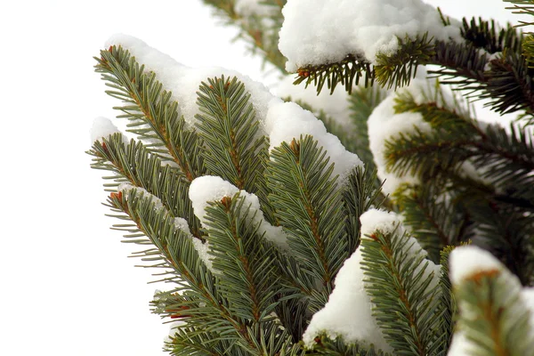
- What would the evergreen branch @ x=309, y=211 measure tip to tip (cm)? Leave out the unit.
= 10
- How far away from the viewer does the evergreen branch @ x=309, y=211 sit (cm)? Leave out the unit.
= 44
